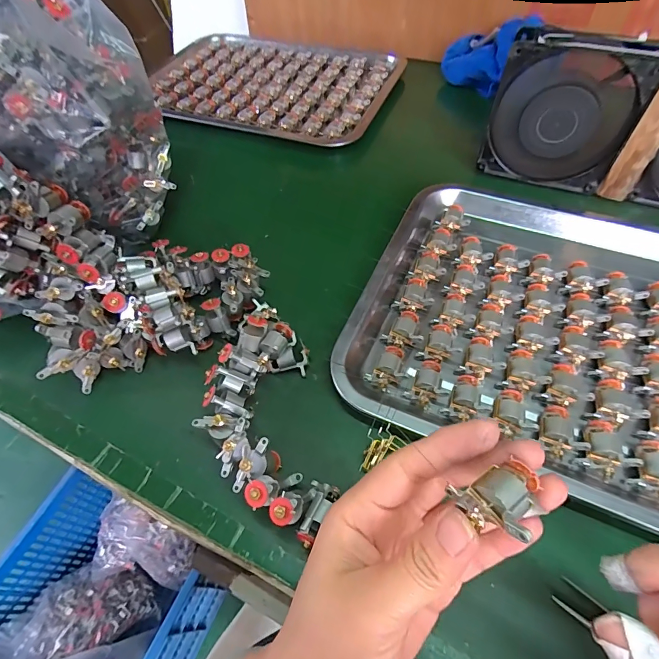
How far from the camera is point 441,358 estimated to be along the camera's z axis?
28.6 cm

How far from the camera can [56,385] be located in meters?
0.295

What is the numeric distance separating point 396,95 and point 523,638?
1.950 ft

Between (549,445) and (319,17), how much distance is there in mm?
698

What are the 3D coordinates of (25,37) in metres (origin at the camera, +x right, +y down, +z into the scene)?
(-0.208, -0.200, 0.270)

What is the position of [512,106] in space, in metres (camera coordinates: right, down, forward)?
(0.171, -0.208, 0.369)

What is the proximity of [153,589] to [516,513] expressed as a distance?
0.983 meters

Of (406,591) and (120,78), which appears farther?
(120,78)

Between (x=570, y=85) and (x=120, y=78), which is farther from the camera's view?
(x=570, y=85)

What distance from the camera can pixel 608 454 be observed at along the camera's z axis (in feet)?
0.781

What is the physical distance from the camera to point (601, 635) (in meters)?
0.140

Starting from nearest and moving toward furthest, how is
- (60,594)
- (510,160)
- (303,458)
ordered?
(303,458), (510,160), (60,594)

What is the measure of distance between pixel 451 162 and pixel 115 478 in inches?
17.85

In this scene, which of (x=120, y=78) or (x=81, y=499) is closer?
(x=120, y=78)

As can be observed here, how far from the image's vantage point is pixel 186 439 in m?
0.273

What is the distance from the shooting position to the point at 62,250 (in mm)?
263

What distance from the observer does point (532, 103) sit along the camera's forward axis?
0.363 meters

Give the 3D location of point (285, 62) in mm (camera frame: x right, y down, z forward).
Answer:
(-66, -399, 589)

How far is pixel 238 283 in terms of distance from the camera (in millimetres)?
319

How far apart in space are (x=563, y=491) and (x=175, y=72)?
2.246ft

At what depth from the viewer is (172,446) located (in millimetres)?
269

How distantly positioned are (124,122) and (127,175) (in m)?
0.045

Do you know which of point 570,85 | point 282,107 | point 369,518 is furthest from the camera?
point 282,107
